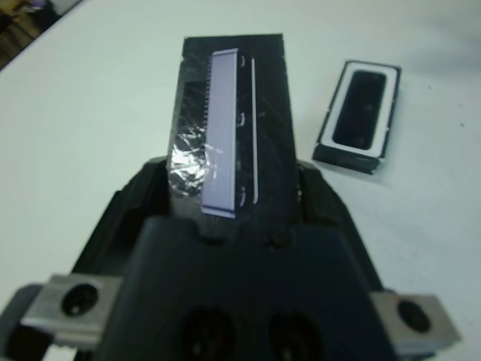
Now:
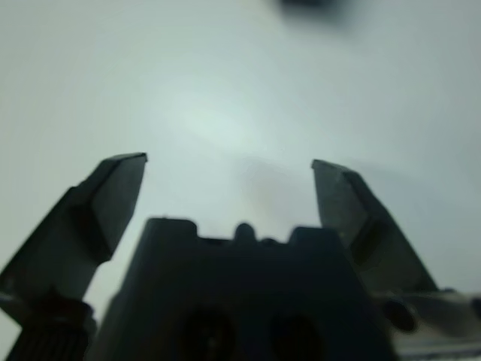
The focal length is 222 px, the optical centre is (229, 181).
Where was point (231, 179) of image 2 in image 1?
hidden
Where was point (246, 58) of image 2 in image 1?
hidden
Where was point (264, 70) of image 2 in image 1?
hidden
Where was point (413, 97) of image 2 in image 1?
[440, 232]
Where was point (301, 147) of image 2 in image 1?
hidden
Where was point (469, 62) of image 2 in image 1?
out of view
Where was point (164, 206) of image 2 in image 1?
hidden
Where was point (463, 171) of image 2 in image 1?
out of view
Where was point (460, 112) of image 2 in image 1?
out of view
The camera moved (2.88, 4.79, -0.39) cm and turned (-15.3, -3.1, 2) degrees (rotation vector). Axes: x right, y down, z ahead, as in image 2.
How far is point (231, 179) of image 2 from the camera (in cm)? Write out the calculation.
Match in image 1: hidden, so can't triangulate
Depth by eye ≈ 17.8 cm
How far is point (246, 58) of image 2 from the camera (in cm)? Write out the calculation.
Match in image 1: hidden, so can't triangulate
Depth by eye ≈ 18.6 cm
